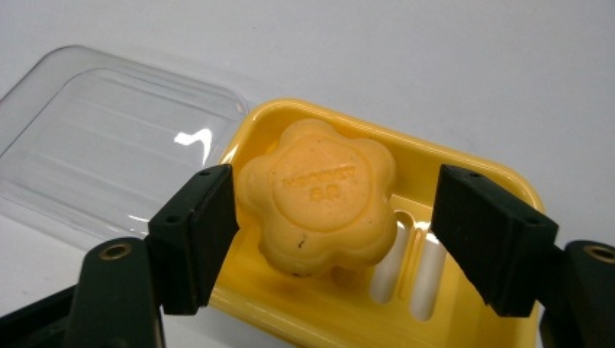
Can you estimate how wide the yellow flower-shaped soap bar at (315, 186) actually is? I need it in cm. That'd be about 5.6 cm.
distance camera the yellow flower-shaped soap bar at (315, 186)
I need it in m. Around 0.114 m.
